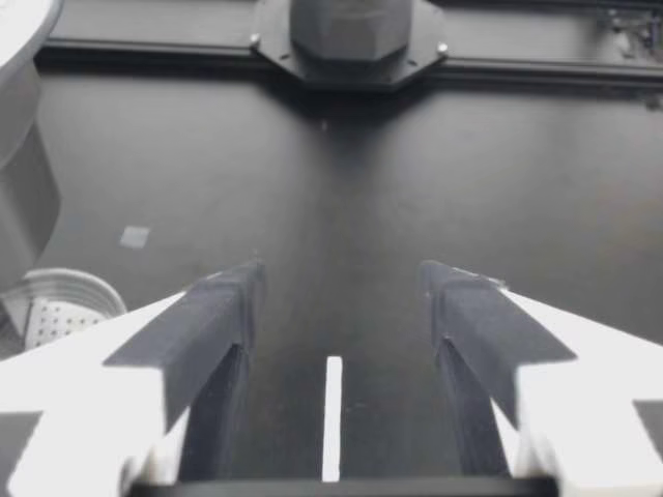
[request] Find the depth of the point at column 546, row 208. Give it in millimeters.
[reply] About 541 millimeters
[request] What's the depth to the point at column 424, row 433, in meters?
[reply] About 0.412 meters
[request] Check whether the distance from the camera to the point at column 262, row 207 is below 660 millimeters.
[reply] Yes
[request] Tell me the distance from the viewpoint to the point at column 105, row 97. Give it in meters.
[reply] About 0.604 meters
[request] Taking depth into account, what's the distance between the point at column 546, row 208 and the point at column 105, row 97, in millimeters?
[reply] About 404 millimeters
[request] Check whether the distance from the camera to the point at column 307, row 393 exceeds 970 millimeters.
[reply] No
